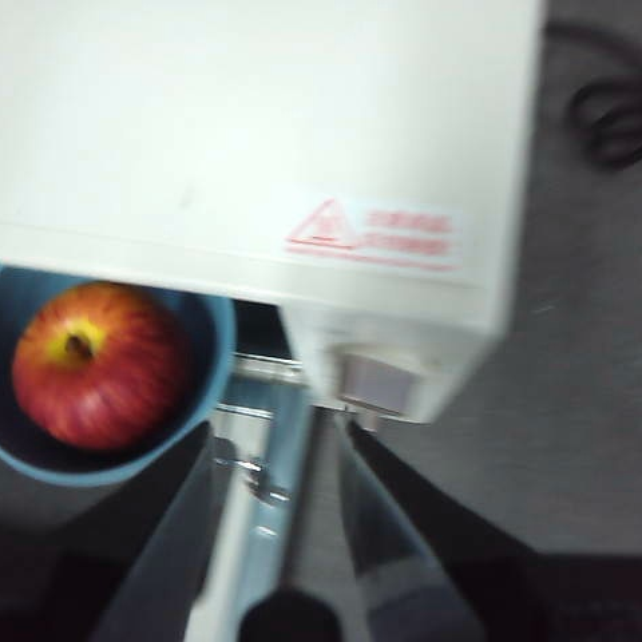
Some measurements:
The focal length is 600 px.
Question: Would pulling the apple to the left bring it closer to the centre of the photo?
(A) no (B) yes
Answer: A

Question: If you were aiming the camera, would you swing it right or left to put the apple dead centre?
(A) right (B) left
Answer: B

